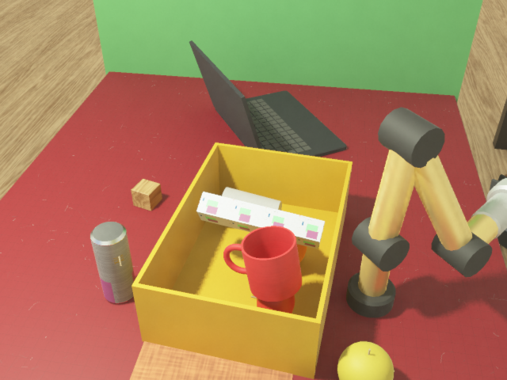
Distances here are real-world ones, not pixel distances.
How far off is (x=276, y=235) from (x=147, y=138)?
22.37 inches

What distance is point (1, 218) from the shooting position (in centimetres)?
105.1

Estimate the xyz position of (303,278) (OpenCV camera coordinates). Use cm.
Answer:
(8.5, 14.9, 92.2)

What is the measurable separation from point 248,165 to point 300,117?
34.2cm

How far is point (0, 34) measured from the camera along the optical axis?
403.1cm

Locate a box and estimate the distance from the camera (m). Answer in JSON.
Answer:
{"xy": [258, 218], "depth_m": 0.858}

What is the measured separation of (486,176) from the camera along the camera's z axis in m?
2.606

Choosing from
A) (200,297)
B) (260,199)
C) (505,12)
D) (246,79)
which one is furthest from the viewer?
(505,12)

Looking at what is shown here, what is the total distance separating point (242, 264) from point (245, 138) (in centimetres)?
35.4

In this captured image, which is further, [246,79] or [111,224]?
[246,79]

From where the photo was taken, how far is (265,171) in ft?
3.432

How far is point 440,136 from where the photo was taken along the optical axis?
2.262 ft

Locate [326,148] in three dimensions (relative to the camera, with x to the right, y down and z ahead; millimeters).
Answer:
(164, -93, 1228)

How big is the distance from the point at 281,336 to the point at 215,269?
23.7cm

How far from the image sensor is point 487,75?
3491 millimetres

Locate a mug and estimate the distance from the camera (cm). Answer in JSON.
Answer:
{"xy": [268, 271], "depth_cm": 76.6}

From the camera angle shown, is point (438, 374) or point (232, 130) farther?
point (232, 130)

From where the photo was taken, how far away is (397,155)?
70.9 cm

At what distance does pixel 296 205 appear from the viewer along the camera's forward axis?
107.6 cm
